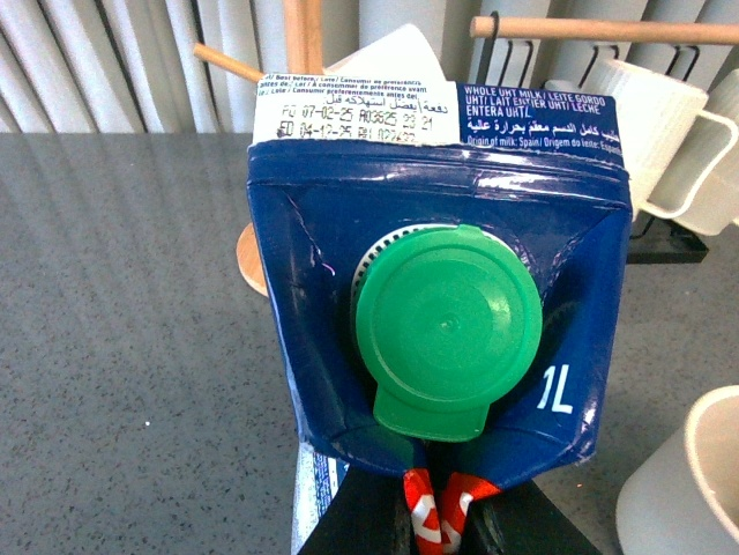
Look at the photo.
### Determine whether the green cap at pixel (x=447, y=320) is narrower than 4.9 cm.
yes

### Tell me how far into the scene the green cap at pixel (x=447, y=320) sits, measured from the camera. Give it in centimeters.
7.0 cm

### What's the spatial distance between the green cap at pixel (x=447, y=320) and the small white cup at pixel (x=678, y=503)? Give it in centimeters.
18.5 cm

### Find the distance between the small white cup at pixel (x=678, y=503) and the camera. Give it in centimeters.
18.8 cm

